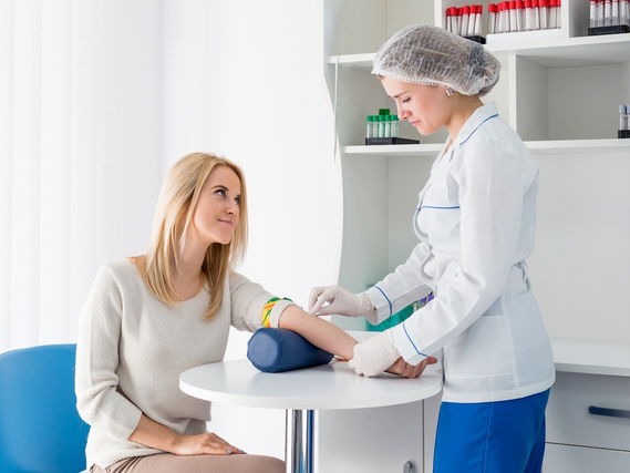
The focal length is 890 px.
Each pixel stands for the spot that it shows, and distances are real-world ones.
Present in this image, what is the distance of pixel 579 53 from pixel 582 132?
0.95 ft

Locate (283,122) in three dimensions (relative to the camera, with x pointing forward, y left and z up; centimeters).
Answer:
(317, 11, 41)

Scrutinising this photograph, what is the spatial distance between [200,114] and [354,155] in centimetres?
89

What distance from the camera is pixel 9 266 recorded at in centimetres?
259

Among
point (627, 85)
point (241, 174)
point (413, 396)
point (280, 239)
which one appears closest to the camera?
point (413, 396)

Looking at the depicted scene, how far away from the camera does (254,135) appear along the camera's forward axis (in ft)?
10.6

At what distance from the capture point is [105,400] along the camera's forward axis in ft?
6.00

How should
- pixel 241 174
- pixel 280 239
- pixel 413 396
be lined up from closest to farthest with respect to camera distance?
pixel 413 396
pixel 241 174
pixel 280 239

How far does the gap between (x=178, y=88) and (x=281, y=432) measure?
4.39 feet

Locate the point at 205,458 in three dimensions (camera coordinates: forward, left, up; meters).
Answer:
(1.81, 0.22, -0.45)

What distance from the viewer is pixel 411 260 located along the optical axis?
213 cm

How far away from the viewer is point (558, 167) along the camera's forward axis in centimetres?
258

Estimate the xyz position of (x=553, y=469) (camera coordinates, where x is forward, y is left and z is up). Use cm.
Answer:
(204, -54, -53)

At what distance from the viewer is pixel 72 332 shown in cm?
287

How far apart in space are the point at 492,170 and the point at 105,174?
1718 millimetres

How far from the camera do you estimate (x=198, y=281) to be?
2.03 meters

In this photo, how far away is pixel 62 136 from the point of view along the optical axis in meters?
2.81

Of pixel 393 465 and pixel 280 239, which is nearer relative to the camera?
pixel 393 465

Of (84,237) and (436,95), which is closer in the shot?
(436,95)

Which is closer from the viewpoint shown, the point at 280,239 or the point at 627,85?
the point at 627,85

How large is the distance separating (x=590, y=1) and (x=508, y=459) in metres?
1.21

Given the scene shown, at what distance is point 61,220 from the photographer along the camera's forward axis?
2813 millimetres

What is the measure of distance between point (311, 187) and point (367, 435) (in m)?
1.21
